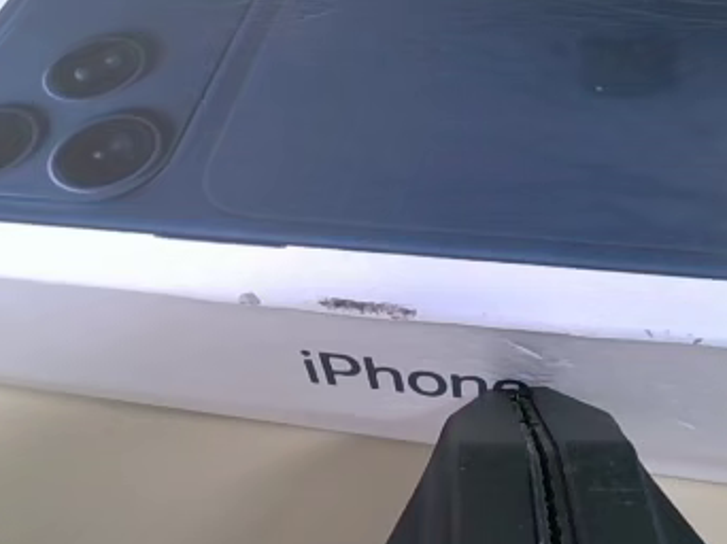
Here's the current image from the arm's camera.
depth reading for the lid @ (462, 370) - 9.8cm
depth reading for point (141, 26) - 13.8cm
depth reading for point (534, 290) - 9.0cm
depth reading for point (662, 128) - 10.4cm
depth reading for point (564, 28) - 12.0cm
